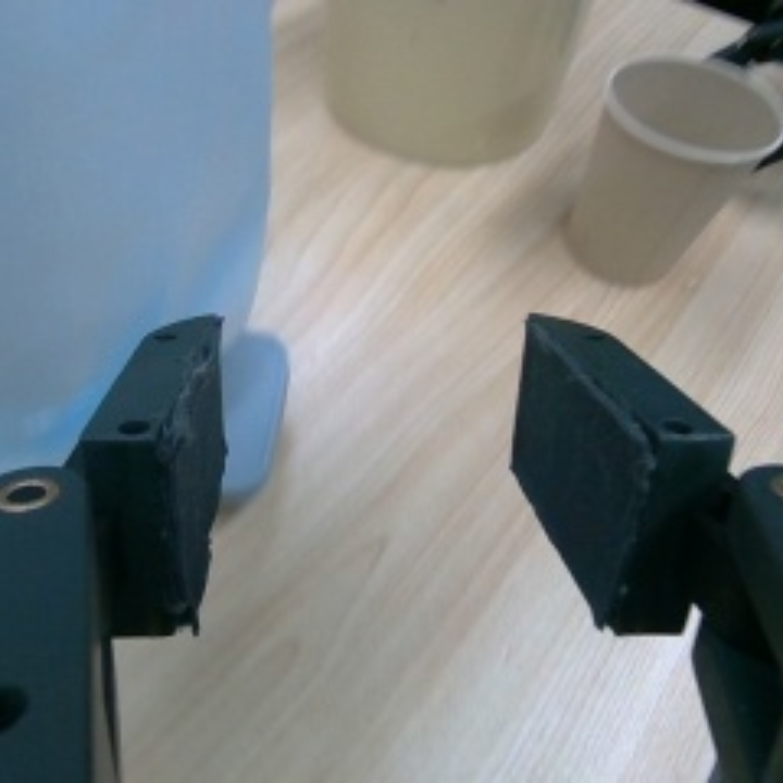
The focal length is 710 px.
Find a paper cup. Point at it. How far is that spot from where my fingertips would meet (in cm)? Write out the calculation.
Where the fingertips would meet: at (354, 361), depth ≈ 10.8 cm
Paper cup: at (696, 119), depth ≈ 32.1 cm
Forward = object depth - fingertip depth = 32.1 - 10.8 = 21.3 cm
Right of the fingertips ≈ 16.6 cm
Down from the fingertips ≈ -12.0 cm
Total distance = √(forward² + right² + down²) = √(21.3² + 16.6² + (-12.0)²) = 29.6 cm
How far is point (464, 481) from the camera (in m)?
0.277
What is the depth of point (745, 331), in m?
0.330
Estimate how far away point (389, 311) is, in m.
0.324
